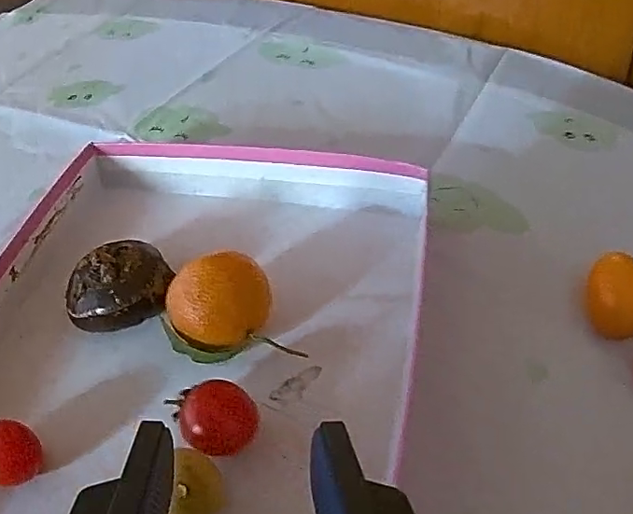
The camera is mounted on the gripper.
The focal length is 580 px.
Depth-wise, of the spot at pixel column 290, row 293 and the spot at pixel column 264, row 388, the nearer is the spot at pixel column 264, row 388.
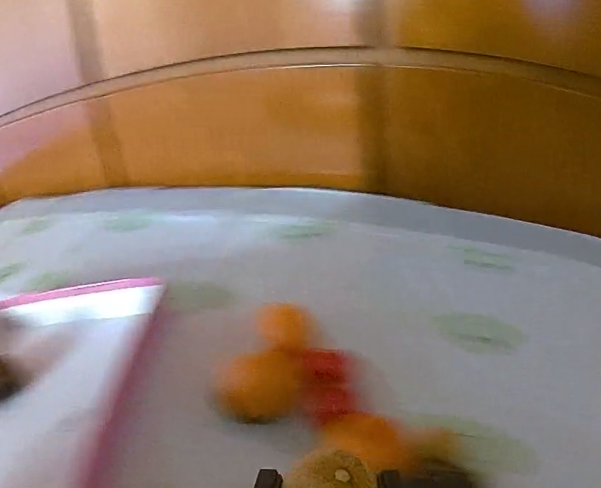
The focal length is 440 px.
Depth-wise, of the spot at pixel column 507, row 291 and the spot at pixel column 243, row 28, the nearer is the spot at pixel column 507, row 291.
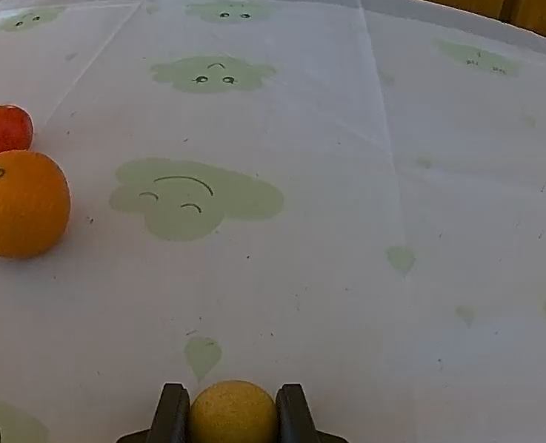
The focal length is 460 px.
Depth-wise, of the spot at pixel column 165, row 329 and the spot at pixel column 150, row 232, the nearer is the spot at pixel column 165, row 329.
